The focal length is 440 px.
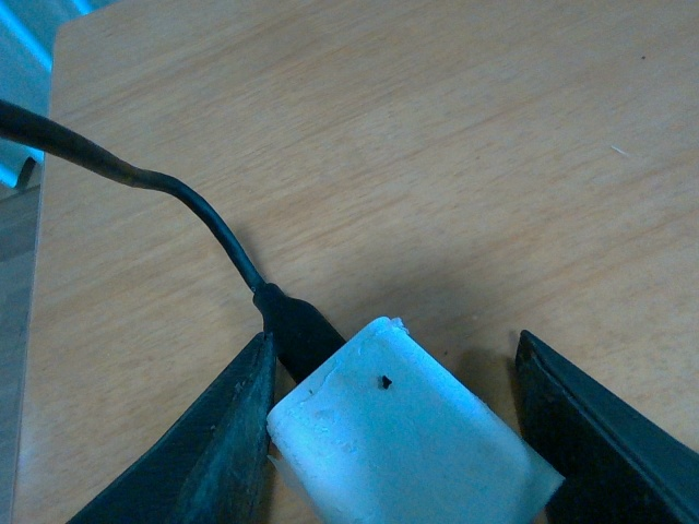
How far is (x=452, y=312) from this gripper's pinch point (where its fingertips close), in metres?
0.026

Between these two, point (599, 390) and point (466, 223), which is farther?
point (466, 223)

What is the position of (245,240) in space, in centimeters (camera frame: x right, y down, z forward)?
(-3.5, -0.9, 14.5)

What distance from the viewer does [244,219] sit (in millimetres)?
150

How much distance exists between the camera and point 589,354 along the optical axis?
0.105 m

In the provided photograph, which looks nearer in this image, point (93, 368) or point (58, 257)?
point (93, 368)

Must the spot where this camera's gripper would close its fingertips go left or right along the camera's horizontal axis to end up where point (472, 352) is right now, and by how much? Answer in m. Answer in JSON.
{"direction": "right", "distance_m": 0.022}

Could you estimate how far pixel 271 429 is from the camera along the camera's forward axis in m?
0.086

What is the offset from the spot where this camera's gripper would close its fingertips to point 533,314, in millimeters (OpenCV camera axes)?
(39, -9, 11)

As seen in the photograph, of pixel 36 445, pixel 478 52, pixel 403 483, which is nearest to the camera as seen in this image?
pixel 403 483

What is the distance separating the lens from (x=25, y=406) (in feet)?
0.424

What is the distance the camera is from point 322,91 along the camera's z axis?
0.601 ft

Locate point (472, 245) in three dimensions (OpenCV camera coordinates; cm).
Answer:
(3.6, -0.7, 12.6)

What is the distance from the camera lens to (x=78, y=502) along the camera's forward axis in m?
0.109

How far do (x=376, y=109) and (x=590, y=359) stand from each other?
0.379 ft

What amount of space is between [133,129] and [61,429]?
0.137m

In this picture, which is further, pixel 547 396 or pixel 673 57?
pixel 673 57

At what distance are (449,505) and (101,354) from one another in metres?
0.112

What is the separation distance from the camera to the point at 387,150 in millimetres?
155

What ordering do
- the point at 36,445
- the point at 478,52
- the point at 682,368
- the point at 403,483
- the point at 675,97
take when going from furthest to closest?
the point at 478,52
the point at 675,97
the point at 36,445
the point at 682,368
the point at 403,483

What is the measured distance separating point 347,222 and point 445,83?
74 mm

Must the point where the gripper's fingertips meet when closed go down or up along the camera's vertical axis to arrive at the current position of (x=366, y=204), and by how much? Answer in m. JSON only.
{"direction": "up", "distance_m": 0.042}

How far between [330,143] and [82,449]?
0.409 feet

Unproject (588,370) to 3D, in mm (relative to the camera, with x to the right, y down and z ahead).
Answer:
(57, 25, 103)

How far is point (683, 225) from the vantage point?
0.118 metres

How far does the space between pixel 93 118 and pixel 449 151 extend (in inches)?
7.06

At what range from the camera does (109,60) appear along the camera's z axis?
0.251 metres
